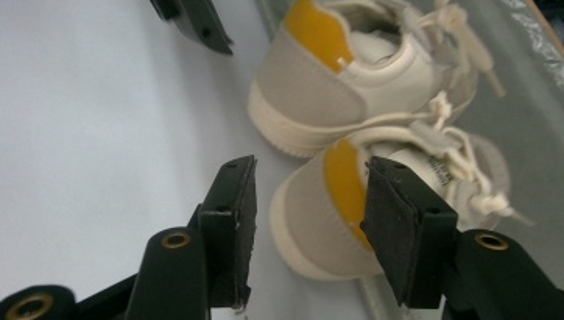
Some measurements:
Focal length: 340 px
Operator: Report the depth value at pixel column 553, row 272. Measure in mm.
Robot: roughly 223 millimeters
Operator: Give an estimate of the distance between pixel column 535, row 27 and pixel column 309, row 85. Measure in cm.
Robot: roughly 30.1 centimeters
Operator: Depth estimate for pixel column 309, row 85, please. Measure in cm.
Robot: roughly 15.3 centimeters
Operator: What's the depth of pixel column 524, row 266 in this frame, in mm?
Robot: roughly 62 millimeters
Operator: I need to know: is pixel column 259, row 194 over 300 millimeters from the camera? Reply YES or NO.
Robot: NO
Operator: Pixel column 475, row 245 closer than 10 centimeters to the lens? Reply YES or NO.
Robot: YES
